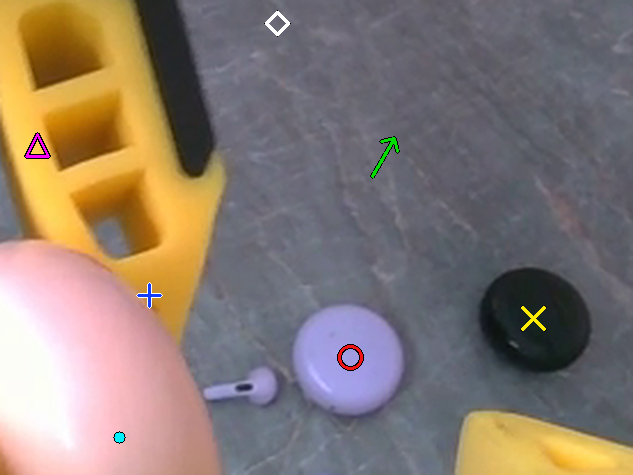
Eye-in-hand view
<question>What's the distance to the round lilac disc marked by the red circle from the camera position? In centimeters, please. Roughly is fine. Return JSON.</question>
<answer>{"result_cm": 41}</answer>
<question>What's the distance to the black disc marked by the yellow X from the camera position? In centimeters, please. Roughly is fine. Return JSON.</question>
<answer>{"result_cm": 42}</answer>
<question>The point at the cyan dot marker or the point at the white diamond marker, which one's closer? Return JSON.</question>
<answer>{"result": "point at the cyan dot marker"}</answer>
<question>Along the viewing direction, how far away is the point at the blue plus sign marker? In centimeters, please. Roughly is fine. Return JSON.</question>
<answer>{"result_cm": 12}</answer>
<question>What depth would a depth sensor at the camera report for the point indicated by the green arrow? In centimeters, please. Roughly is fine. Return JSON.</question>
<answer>{"result_cm": 49}</answer>
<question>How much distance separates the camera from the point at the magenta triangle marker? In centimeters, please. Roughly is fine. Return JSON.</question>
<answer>{"result_cm": 11}</answer>
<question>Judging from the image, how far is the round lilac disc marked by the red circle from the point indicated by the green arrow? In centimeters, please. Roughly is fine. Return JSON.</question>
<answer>{"result_cm": 14}</answer>
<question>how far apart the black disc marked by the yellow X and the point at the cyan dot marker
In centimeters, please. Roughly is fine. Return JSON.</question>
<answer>{"result_cm": 36}</answer>
